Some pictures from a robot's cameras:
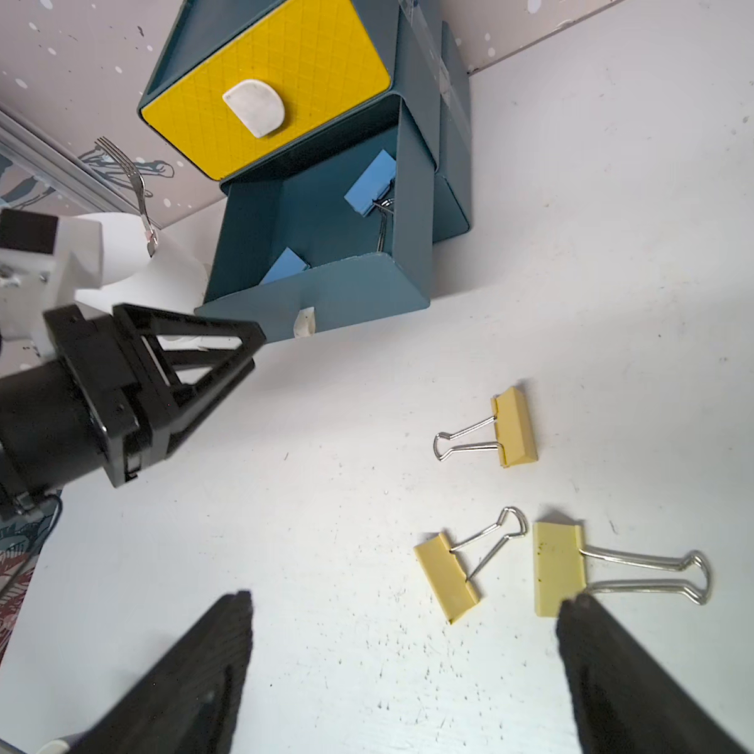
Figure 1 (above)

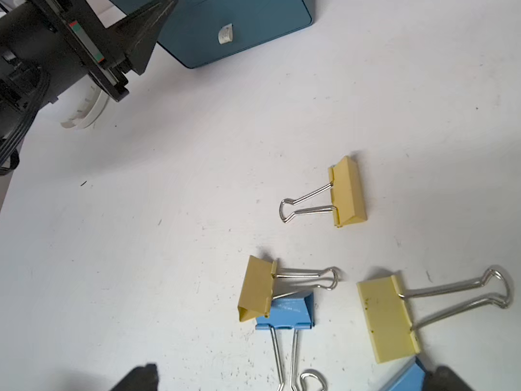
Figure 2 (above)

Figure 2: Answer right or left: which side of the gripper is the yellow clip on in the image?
Right.
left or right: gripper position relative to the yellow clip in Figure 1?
Left.
